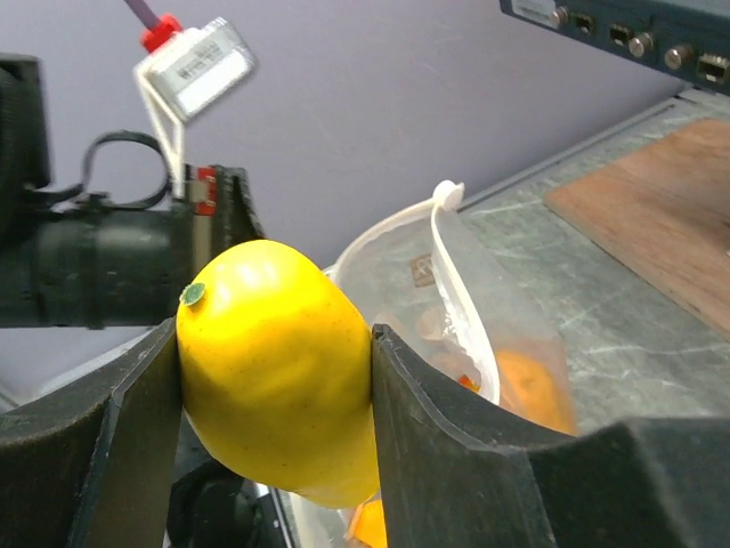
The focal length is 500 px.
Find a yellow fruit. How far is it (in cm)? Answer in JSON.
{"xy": [272, 328], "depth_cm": 12.3}
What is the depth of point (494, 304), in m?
0.30
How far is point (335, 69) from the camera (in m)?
0.52
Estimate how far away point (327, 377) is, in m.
0.13
